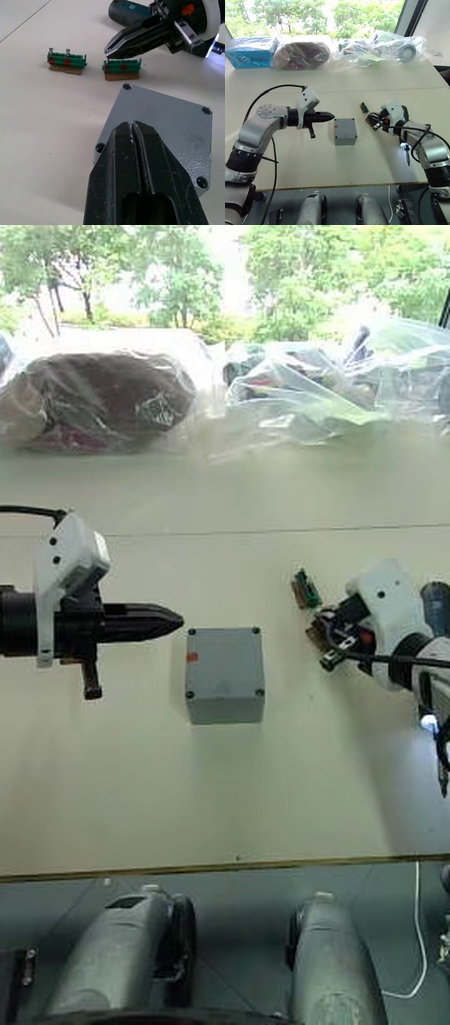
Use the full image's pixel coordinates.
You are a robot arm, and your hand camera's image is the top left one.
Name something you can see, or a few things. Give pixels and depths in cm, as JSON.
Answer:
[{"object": "green connector block", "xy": [122, 68], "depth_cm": 25.2}]

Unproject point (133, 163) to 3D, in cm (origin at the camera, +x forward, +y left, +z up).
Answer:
(6.5, -0.7, -1.6)

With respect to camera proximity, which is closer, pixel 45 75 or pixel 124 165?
pixel 124 165

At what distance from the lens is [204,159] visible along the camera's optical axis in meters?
0.14

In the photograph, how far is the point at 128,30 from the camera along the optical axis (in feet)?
0.79

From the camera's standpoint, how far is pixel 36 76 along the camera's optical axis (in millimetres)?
251

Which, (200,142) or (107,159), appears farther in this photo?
(200,142)

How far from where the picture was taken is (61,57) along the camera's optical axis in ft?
0.83

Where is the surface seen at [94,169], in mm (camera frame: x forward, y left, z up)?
(66, 6, -18)

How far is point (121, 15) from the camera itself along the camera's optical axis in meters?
0.31

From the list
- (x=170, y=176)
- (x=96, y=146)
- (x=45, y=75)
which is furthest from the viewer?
(x=45, y=75)

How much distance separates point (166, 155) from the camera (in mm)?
69

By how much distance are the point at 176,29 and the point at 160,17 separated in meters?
0.03

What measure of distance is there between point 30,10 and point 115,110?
0.961 ft

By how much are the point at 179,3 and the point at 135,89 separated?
0.11 meters

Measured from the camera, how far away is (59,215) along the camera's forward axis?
0.16m

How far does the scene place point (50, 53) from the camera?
0.25 metres

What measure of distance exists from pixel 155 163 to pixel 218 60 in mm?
293
